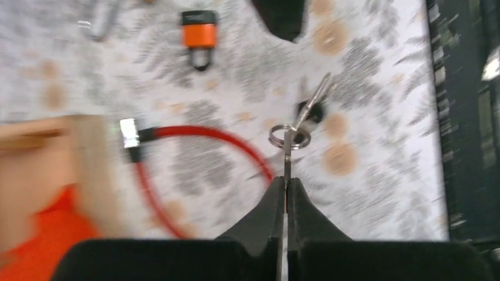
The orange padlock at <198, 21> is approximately 4.3 cm in width.
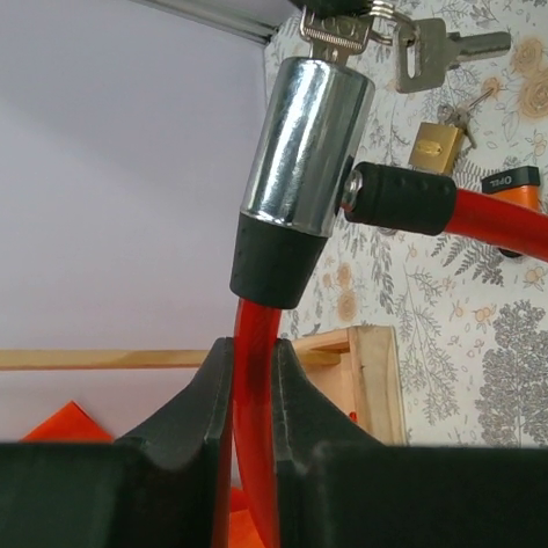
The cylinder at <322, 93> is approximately 2.2 cm in width.
